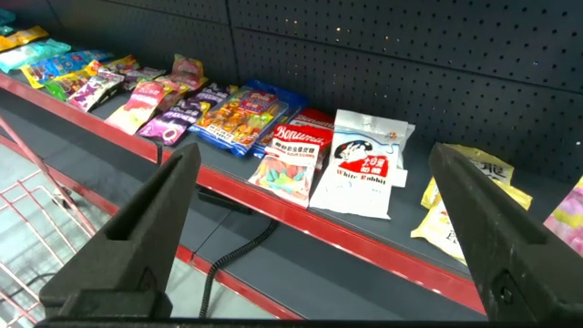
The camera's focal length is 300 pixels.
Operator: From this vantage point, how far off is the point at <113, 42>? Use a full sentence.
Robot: The range from the camera to the point at <113, 42> is 1.004 m.
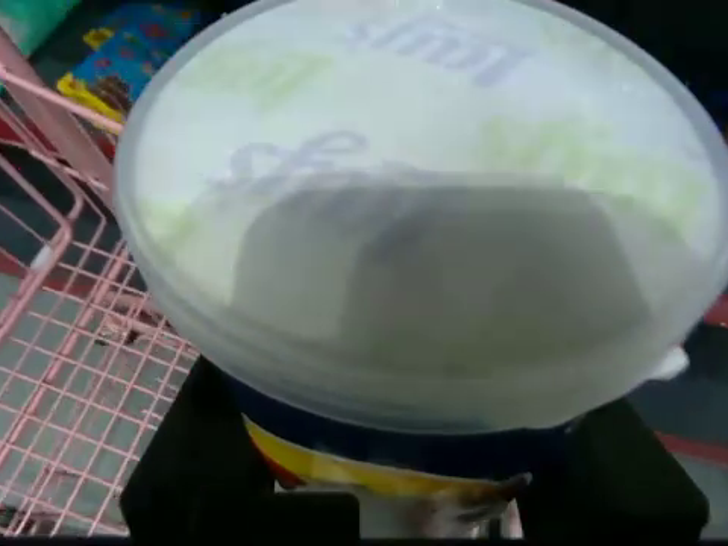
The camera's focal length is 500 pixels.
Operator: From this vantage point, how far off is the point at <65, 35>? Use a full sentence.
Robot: The range from the camera to the point at <65, 35> is 0.624 m.
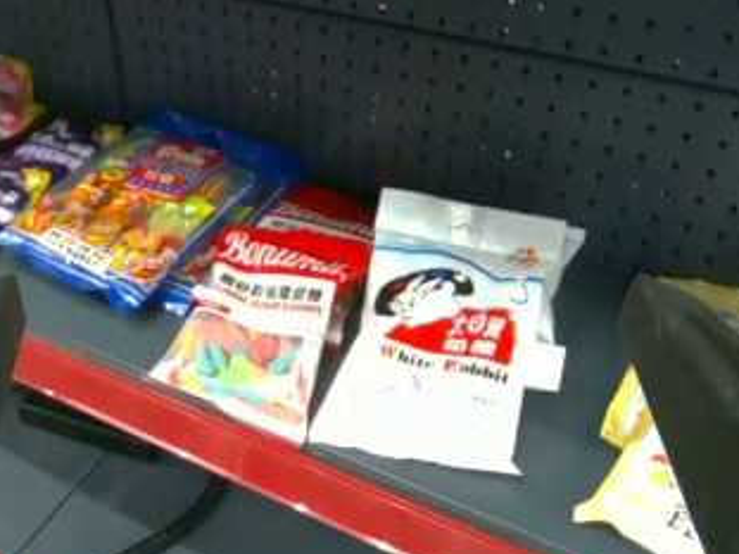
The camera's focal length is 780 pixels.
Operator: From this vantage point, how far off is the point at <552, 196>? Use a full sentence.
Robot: The range from the camera to the point at <552, 196> is 0.688 m.
